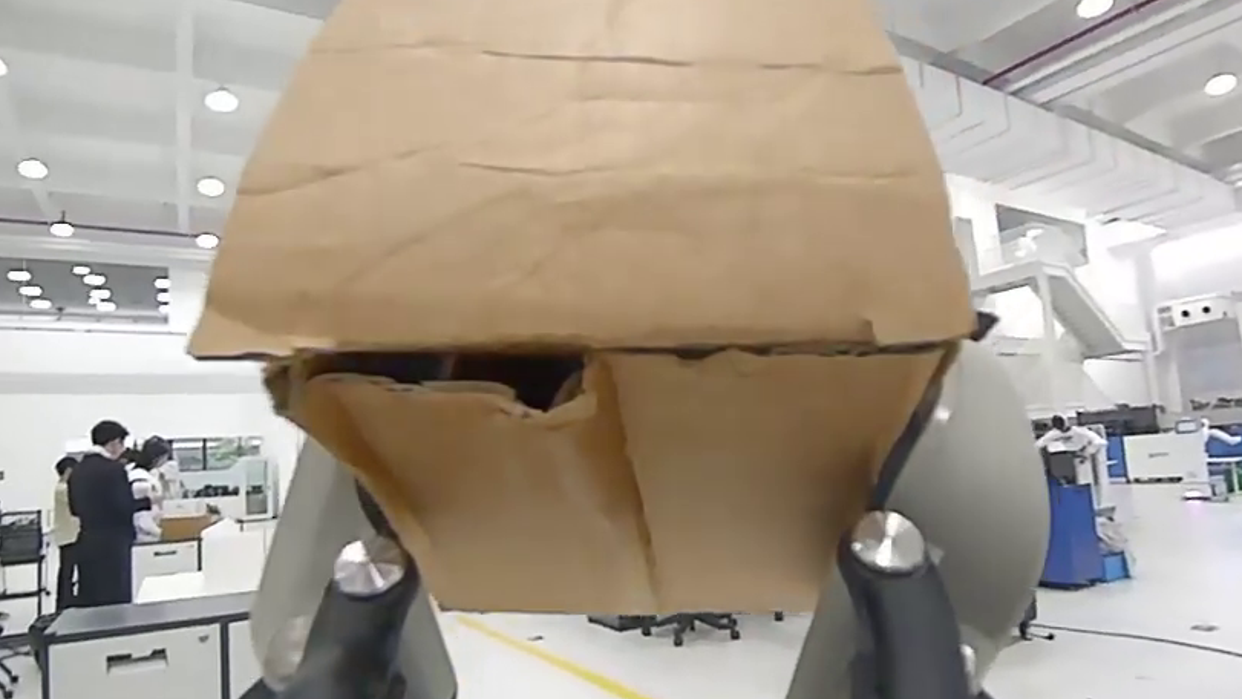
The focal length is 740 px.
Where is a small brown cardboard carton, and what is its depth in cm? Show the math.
Location: (605, 262)
Edge pixels: (207, 301), (965, 280)
Size in pixels = √((965 - 207)² + (301 - 280)²) = 758 px
Actual size ≈ 7.7 cm
Distance from the camera = focal length × actual size / size in pixels = 740 × 7.7 / 758 = 7.5 cm
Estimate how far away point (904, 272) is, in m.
0.073
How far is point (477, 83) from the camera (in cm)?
8.8
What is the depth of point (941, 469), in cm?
9.3
